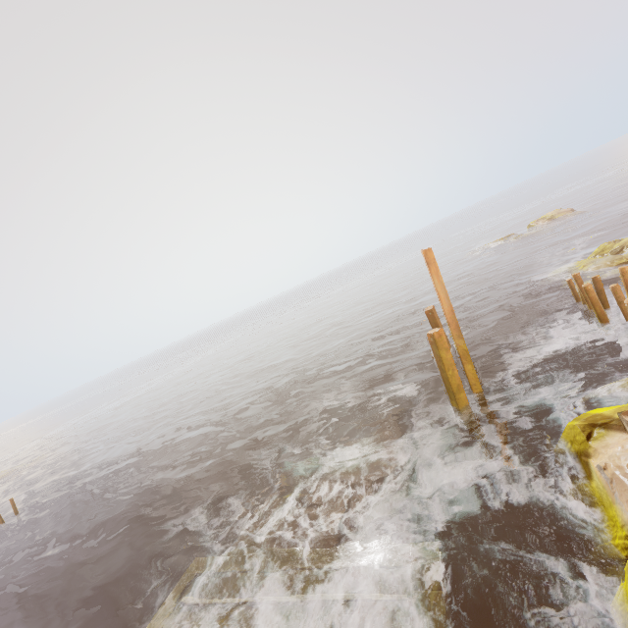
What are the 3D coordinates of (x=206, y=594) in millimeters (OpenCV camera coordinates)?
(-2669, 6960, 7801)

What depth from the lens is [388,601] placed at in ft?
18.9

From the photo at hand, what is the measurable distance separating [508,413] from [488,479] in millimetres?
2944

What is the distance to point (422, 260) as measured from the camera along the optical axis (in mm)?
68250

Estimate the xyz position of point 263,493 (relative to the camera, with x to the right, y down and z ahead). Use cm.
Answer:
(-196, 693, 1215)

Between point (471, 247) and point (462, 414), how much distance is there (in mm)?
50435

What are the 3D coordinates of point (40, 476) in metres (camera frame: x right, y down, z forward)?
(-27.62, 16.41, 31.73)

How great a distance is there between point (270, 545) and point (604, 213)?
139 feet

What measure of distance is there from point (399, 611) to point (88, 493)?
76.8 ft

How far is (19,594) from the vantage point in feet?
42.4

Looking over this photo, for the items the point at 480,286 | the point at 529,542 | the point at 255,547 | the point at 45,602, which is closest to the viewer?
the point at 529,542

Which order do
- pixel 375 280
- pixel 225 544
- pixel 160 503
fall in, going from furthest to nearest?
pixel 375 280, pixel 160 503, pixel 225 544

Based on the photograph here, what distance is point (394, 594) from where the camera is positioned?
19.1ft

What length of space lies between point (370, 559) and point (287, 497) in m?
4.07

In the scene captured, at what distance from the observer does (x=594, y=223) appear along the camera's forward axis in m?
30.8

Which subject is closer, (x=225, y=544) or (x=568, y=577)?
(x=568, y=577)

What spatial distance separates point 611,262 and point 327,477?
17.3 meters

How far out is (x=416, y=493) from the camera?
8.71 meters

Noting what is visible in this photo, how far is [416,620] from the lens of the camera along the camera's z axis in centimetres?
526

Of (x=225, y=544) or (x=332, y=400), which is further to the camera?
(x=332, y=400)

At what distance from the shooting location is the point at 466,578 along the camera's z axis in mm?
6312

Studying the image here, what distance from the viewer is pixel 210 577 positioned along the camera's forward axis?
8.25 meters

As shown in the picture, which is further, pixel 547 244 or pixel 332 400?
pixel 547 244
